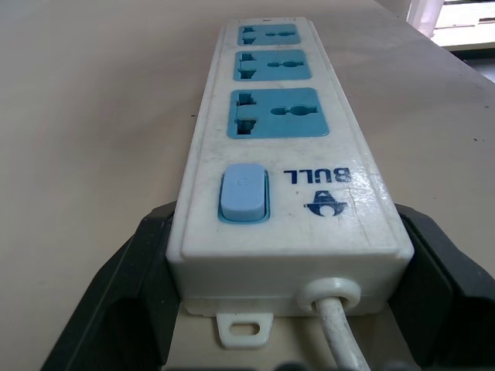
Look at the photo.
Give the depth of the blue switch relative to the camera. (Unit: inches) Roughly is fine. Close to 3 inches.
